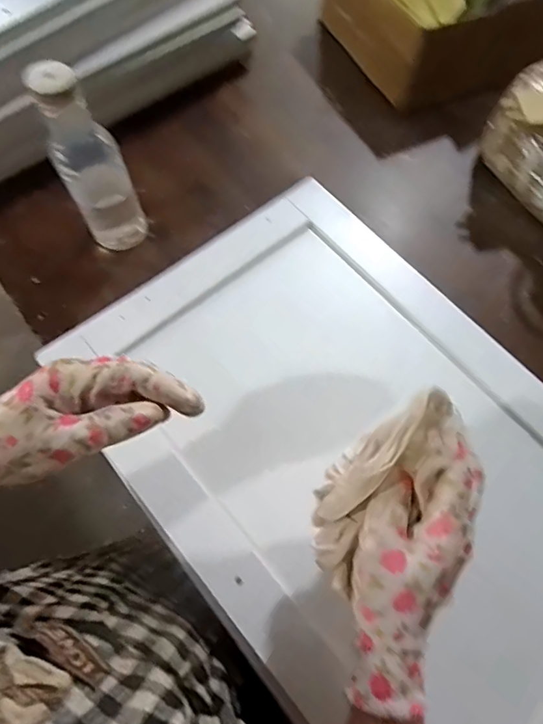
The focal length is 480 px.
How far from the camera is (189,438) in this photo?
46.4 cm

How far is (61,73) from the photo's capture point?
1.345 feet

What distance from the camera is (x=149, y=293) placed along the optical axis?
0.494 m

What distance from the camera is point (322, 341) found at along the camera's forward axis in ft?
1.652

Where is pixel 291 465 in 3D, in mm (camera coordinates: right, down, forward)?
(19, 92, 434)

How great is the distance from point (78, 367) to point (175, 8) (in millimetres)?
547

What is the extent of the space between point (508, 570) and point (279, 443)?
230 mm

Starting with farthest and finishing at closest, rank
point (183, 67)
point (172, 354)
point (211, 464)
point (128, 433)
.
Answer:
point (183, 67) → point (172, 354) → point (211, 464) → point (128, 433)

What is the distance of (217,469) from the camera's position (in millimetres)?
434

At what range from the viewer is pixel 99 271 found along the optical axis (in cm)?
57.8

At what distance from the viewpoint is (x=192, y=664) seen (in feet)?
1.217

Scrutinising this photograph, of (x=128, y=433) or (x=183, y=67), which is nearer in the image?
(x=128, y=433)

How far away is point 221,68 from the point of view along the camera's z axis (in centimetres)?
69.9

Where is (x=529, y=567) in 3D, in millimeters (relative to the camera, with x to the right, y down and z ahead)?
(226, 179, 408)

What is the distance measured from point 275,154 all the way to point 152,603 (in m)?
0.537

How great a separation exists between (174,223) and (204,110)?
17.0cm

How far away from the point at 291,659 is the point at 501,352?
34.5cm

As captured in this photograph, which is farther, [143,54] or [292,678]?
[143,54]

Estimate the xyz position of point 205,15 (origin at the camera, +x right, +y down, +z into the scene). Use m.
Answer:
(-0.084, -0.450, 0.618)

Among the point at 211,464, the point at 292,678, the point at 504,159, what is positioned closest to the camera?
the point at 292,678

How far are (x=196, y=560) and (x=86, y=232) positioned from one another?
393 mm

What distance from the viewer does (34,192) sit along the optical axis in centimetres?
62.0

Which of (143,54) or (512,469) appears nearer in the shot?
(512,469)
